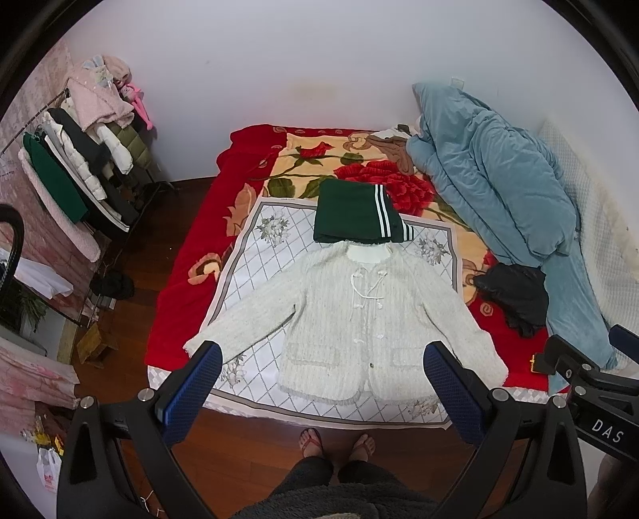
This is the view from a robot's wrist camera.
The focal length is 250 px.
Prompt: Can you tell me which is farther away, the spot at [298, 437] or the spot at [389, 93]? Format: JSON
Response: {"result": "spot at [389, 93]"}

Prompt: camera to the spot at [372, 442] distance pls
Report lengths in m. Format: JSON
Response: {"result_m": 0.948}

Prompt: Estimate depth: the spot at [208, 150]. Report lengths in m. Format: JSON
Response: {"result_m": 1.671}

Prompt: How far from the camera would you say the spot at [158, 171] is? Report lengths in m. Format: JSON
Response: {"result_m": 1.844}

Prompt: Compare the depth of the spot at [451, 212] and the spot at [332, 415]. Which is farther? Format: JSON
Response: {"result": "spot at [451, 212]"}

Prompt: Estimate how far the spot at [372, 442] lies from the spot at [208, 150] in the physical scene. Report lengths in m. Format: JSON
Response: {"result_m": 2.215}

